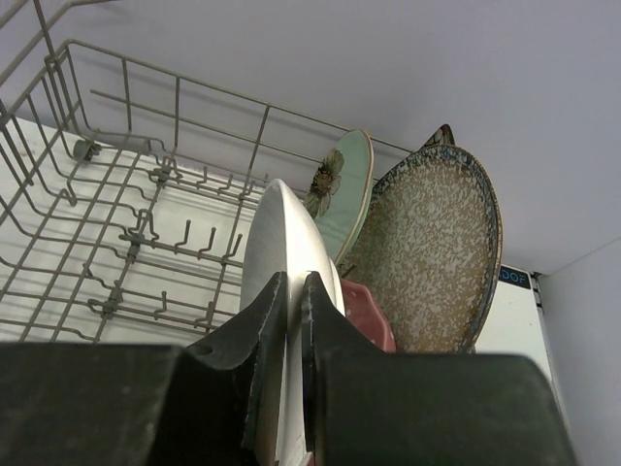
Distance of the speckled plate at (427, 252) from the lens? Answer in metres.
0.342 metres
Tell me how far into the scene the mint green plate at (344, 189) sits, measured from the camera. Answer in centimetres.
43.0 centimetres
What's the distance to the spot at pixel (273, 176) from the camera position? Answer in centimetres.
56.4 centimetres
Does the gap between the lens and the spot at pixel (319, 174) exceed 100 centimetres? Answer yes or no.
no
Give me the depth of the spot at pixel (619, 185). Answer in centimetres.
51.3 centimetres
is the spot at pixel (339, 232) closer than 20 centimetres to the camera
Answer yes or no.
no
